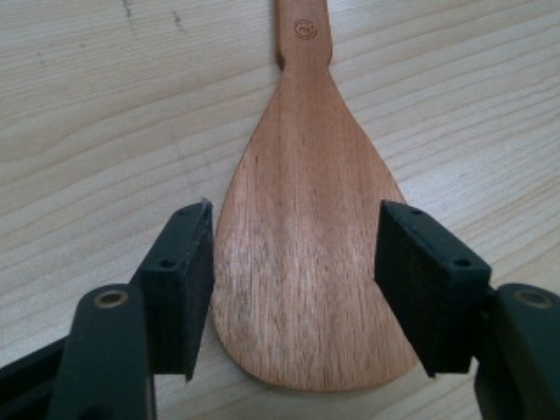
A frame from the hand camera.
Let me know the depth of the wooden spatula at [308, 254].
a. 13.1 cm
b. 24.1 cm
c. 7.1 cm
a.
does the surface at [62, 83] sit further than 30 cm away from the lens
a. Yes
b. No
b.
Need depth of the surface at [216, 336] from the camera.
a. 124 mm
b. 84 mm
a.
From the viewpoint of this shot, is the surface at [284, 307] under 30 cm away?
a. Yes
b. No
a.
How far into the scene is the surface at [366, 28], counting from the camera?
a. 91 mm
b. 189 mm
b.
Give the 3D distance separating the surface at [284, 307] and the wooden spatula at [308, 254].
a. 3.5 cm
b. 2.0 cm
b.
